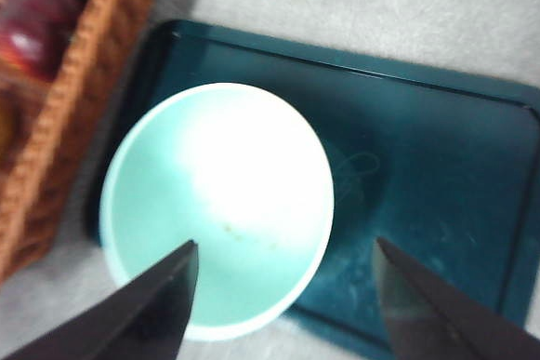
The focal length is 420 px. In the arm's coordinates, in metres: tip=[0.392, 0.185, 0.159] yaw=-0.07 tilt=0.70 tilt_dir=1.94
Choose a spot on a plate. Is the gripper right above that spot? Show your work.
Plate: at (443, 210)
Spot straight below the gripper: (355, 256)
Error right in the image ≈ 0.047 m
Error up in the image ≈ 0.025 m
Image right, in the arm's axes = (cos(yaw), sin(yaw)) = (cos(-0.07), sin(-0.07)) = (0.998, -0.070)
Image up, in the arm's axes = (-sin(yaw), cos(yaw)) = (0.070, 0.998)
Move = error right × image right + error up × image up = 0.047 × (0.998, -0.070) + 0.025 × (0.070, 0.998) = (0.049, 0.022) m
Target = tip + move = (0.392, 0.185) + (0.049, 0.022) = (0.441, 0.207) m
Distance to move = √(0.049² + 0.022²) = 0.054 m
Lined up (within 0.02 m)? 0.054 ≥ 0.02, so no
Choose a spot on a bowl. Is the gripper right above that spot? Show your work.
Bowl: at (216, 210)
Spot straight below the gripper: (355, 256)
Error right in the image ≈ -0.085 m
Error up in the image ≈ 0.027 m
Image right, in the arm's axes = (cos(yaw), sin(yaw)) = (cos(-0.07), sin(-0.07)) = (0.998, -0.070)
Image up, in the arm's axes = (-sin(yaw), cos(yaw)) = (0.070, 0.998)
Move = error right × image right + error up × image up = -0.085 × (0.998, -0.070) + 0.027 × (0.070, 0.998) = (-0.083, 0.033) m
Target = tip + move = (0.392, 0.185) + (-0.083, 0.033) = (0.309, 0.218) m
Distance to move = √((-0.083)² + 0.033²) = 0.089 m
Lined up (within 0.02 m)? 0.089 ≥ 0.02, so no
